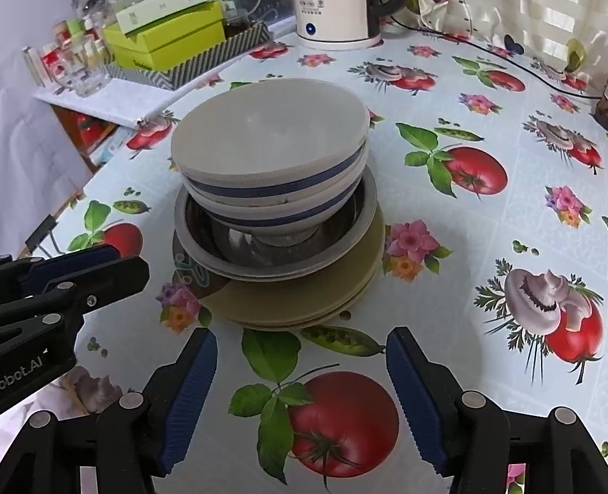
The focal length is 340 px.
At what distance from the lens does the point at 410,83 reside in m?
0.39

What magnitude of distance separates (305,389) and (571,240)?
25.8cm

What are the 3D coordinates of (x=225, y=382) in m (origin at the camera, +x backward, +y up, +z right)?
(-0.201, -0.088, -0.051)

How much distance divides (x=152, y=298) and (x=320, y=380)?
14.5 centimetres

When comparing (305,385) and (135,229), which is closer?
(305,385)

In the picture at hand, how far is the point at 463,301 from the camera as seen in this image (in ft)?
0.70

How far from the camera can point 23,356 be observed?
69 mm

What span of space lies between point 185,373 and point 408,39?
611 mm

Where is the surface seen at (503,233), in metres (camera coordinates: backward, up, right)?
(-0.241, 0.011, 0.165)

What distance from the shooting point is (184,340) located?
22.0cm

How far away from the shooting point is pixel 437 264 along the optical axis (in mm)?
233

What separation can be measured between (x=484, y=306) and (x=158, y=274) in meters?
0.25

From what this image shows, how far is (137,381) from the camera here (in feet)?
0.67

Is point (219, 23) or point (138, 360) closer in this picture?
point (138, 360)

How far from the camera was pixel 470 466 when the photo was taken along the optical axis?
0.168ft

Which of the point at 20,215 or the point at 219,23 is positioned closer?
the point at 219,23

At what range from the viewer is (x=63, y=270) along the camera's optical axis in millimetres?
134
